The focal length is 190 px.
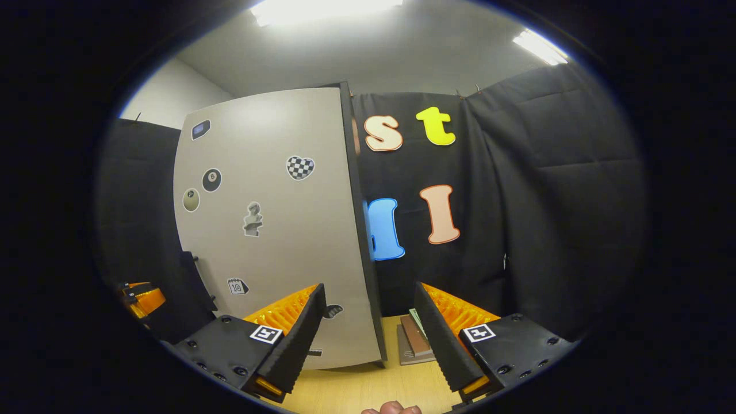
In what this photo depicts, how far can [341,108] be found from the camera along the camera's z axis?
299mm

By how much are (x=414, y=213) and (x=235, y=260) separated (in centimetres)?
70.8

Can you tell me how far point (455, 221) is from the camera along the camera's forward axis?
2.681 feet

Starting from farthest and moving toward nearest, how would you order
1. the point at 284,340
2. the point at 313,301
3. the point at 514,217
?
the point at 514,217 > the point at 313,301 > the point at 284,340

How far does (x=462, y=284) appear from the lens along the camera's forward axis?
0.821 m

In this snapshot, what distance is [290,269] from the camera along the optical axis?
0.971ft

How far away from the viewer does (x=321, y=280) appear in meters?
0.306

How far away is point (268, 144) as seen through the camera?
0.282m

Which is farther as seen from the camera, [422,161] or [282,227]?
[422,161]

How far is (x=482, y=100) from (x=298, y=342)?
123.5cm

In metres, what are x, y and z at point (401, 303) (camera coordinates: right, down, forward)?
(0.157, 0.506, 0.776)

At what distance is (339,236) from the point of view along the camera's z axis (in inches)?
12.14

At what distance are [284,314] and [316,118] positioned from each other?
34.2 centimetres

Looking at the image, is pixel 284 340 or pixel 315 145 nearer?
pixel 284 340

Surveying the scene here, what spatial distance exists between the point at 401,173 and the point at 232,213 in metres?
0.695

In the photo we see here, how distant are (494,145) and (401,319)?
104.4 centimetres

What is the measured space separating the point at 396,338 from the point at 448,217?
657 mm

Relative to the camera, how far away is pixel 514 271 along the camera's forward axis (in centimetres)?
63.5

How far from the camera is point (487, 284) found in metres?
0.778

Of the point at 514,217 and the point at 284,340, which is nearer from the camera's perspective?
the point at 284,340

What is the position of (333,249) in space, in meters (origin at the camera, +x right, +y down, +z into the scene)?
(-0.062, 0.074, 0.308)

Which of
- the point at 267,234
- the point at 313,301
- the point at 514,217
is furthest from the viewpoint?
the point at 514,217

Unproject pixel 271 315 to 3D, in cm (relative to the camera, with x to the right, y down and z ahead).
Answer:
(-6.3, 7.6, 8.8)
